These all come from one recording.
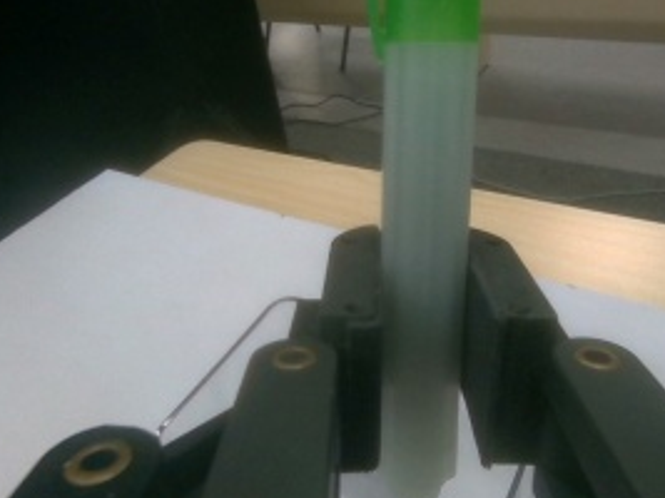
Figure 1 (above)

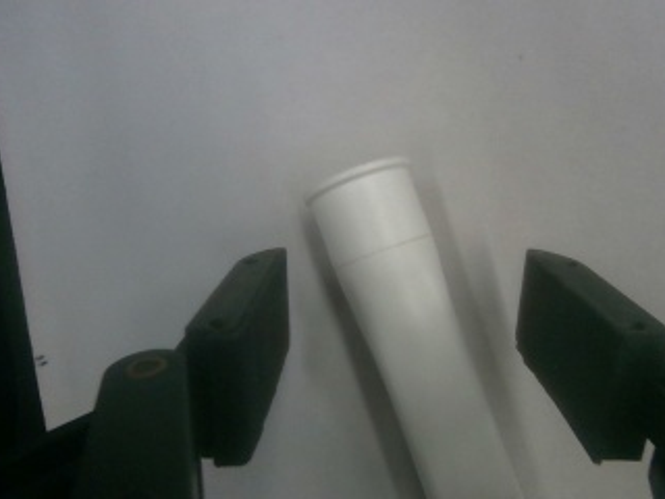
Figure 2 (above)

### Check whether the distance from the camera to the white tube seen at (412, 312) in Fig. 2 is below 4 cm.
No.

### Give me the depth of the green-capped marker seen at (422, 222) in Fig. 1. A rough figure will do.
8 cm.

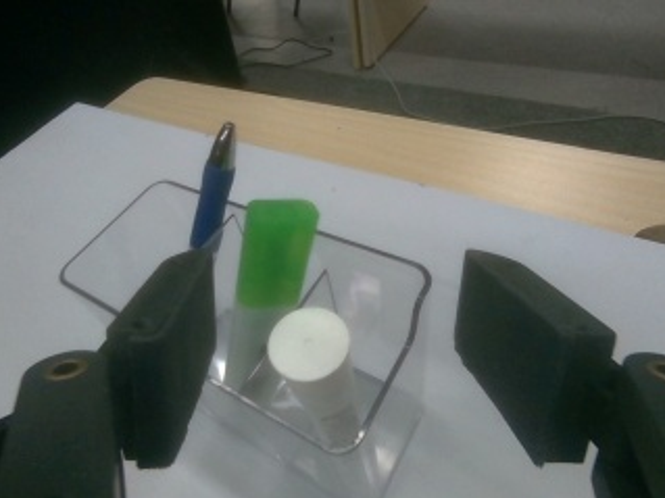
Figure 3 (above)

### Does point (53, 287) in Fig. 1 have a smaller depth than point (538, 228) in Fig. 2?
No.

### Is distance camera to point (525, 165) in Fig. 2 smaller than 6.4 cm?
No.

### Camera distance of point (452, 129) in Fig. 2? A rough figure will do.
12 cm.

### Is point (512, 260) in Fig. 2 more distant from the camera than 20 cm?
No.

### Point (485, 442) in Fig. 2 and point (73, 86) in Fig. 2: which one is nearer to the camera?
Point (485, 442) in Fig. 2.

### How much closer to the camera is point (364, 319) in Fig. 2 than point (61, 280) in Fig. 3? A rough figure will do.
6 cm.

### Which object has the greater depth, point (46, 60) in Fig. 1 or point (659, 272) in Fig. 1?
Point (46, 60) in Fig. 1.

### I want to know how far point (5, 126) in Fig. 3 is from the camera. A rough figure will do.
77 cm.

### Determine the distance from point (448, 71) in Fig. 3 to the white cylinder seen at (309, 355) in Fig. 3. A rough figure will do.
173 cm.

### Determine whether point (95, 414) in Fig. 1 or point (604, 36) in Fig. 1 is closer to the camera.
Point (95, 414) in Fig. 1.

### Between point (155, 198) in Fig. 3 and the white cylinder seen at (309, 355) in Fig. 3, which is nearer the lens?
The white cylinder seen at (309, 355) in Fig. 3.

